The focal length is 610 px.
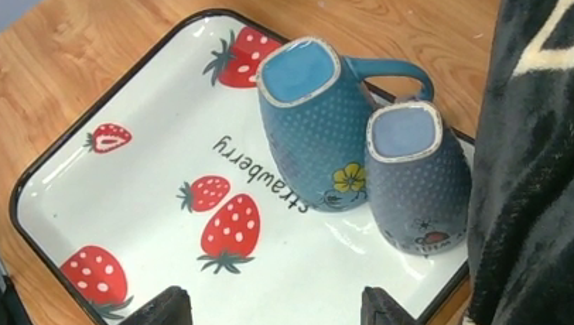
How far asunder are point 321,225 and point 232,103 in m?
0.15

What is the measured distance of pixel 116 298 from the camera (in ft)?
1.47

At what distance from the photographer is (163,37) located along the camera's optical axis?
23.65 inches

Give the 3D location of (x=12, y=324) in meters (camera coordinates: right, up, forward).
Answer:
(-0.214, -0.126, 0.464)

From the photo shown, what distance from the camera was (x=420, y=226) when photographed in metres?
0.37

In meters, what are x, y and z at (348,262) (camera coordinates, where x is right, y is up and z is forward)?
(0.042, -0.068, 0.406)

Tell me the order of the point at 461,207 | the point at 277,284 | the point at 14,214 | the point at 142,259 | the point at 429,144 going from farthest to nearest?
1. the point at 14,214
2. the point at 142,259
3. the point at 277,284
4. the point at 461,207
5. the point at 429,144

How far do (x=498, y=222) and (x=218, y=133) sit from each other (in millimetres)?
288

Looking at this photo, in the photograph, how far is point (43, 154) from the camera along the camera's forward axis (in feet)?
1.76

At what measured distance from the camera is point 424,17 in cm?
50.9

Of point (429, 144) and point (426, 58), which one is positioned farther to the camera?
point (426, 58)

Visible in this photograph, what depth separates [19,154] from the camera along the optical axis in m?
0.57

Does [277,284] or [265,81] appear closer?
[265,81]

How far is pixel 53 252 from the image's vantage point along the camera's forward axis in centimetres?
48.6

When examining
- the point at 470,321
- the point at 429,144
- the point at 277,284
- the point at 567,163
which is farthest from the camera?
the point at 277,284

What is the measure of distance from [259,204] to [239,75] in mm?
133

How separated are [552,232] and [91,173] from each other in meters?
0.40

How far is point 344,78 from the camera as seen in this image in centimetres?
36.2

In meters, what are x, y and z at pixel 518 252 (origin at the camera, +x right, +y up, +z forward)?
(0.101, -0.039, 0.260)

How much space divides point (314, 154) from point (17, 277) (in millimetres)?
281

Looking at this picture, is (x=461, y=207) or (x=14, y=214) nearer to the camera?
(x=461, y=207)

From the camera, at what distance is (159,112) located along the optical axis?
1.774ft

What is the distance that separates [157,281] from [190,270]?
0.03 metres
